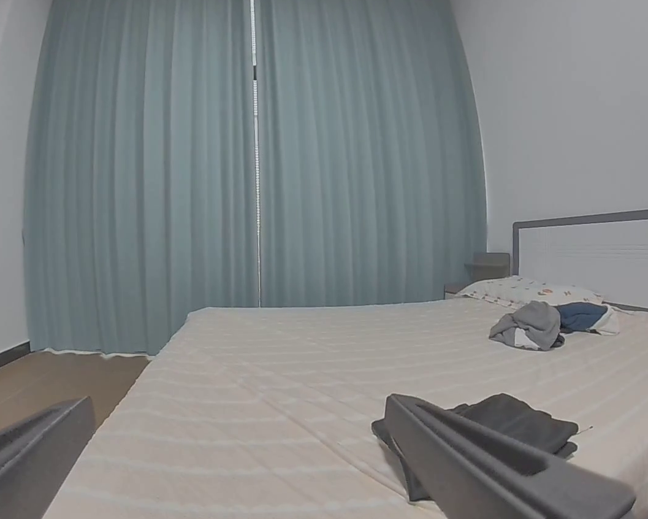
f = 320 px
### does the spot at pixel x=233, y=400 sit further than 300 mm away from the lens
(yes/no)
yes

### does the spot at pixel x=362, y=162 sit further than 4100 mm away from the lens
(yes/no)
no

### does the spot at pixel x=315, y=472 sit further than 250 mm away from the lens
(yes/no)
yes

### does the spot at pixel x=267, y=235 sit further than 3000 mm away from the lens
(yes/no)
no

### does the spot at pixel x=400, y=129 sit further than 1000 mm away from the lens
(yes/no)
yes

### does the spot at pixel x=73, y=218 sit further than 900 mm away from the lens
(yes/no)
yes

